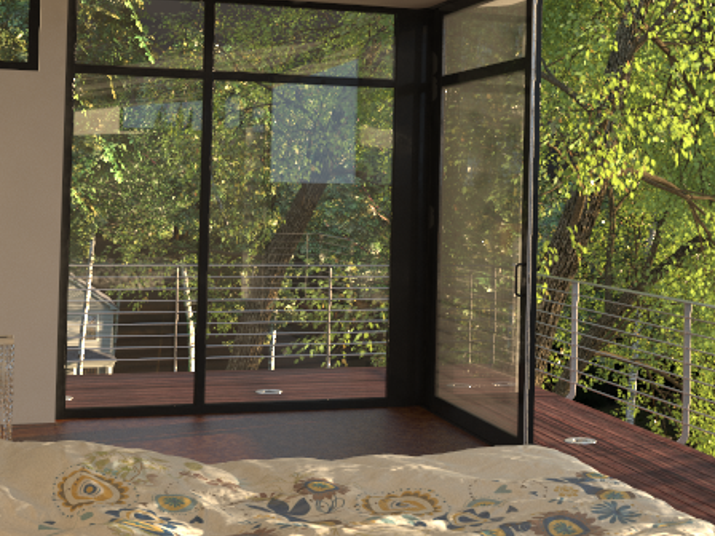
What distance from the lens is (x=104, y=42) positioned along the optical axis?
27.5 feet

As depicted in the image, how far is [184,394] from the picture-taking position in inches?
339

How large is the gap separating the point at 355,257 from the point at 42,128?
1979mm

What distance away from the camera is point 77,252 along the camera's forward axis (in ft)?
27.7

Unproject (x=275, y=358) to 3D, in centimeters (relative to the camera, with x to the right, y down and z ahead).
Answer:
(-48, 53, 873)

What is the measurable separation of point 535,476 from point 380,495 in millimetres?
490

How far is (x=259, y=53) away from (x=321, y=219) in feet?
3.52

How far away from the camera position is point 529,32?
7029mm

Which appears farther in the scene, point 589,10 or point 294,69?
point 589,10

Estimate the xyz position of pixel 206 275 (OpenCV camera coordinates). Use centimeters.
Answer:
(-88, 3, 860)

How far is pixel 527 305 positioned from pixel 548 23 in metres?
12.2

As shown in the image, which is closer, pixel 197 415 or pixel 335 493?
pixel 335 493

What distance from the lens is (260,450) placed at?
749cm

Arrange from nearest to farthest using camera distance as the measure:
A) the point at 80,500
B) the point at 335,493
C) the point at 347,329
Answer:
the point at 80,500
the point at 335,493
the point at 347,329

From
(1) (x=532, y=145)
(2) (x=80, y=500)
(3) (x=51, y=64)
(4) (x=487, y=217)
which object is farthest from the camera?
(3) (x=51, y=64)

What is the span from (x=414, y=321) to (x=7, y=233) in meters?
2.45

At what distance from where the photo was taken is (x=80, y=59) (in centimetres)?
836

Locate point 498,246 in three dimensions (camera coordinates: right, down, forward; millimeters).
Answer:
(749, -113, 7501)

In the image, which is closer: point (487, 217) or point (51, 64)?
point (487, 217)

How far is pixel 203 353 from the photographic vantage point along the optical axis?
28.3ft

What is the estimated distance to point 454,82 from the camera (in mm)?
8276

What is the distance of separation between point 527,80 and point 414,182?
191 cm

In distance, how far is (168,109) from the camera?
8.49m
